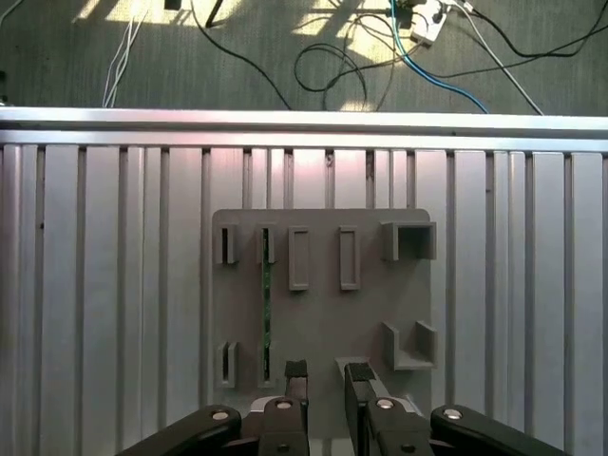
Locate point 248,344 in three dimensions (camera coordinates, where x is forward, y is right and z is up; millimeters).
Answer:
(353, -51, -104)

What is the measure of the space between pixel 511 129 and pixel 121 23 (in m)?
1.289

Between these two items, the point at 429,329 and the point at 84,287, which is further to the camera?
the point at 84,287

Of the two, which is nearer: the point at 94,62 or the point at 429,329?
the point at 429,329

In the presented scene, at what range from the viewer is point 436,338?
0.318 meters

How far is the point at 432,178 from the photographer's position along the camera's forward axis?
36.7 centimetres

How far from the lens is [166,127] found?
365 mm

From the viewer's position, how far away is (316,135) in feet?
1.199

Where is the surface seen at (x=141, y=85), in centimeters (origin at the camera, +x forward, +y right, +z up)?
(119.8, -51.8, 47.7)

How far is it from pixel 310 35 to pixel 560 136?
40.44 inches

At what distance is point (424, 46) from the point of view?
1227 millimetres

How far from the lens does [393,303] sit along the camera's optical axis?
0.356m

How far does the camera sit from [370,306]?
1.166 feet

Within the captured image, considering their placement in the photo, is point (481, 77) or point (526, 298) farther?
point (481, 77)

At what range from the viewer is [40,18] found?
47.36 inches

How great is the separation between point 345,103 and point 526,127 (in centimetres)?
90.7

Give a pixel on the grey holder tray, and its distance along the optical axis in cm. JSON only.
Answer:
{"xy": [323, 314], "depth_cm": 35.4}

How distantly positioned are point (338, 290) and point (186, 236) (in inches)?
6.05
